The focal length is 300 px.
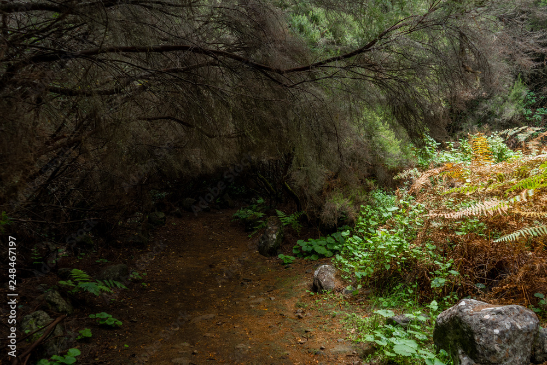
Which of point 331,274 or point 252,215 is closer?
point 331,274

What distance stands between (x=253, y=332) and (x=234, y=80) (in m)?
3.11

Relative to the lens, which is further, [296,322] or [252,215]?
[252,215]

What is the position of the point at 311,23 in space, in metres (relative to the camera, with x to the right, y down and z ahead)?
(0.71, -2.98, 5.71)

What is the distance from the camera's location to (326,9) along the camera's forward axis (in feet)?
11.3

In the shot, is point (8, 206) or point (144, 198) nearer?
point (8, 206)

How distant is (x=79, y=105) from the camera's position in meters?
2.71

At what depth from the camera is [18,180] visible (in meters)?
2.24

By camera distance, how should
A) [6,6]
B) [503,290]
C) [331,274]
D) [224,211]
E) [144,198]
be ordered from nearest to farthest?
[6,6] < [503,290] < [331,274] < [144,198] < [224,211]

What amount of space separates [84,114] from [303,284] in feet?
13.7

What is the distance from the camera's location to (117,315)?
4477 millimetres

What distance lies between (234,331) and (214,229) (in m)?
6.23

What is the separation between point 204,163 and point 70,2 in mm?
3599

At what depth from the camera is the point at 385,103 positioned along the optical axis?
3.49 m

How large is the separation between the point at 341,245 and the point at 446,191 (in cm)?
225

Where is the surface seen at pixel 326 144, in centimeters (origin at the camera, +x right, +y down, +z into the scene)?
(61, -44, 350)

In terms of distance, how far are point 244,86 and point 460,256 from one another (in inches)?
126

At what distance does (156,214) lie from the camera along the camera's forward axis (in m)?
10.0

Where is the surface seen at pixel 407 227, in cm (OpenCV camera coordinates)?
(208, 69, 470)

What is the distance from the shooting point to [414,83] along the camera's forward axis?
3.26m

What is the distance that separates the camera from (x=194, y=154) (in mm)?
5855

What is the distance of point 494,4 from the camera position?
2.77 m

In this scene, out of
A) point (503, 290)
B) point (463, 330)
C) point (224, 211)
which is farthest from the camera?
point (224, 211)
